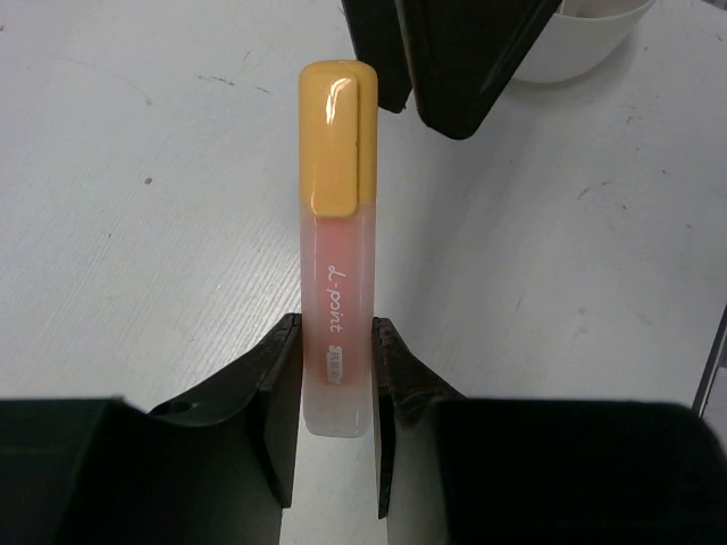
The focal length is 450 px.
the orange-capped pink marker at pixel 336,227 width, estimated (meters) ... 0.023
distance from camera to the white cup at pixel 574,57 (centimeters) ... 34.5
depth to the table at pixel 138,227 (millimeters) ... 369
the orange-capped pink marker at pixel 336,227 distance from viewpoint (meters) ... 0.132
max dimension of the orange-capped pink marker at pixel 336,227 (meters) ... 0.117
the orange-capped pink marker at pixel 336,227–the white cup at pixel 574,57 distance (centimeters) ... 31.8
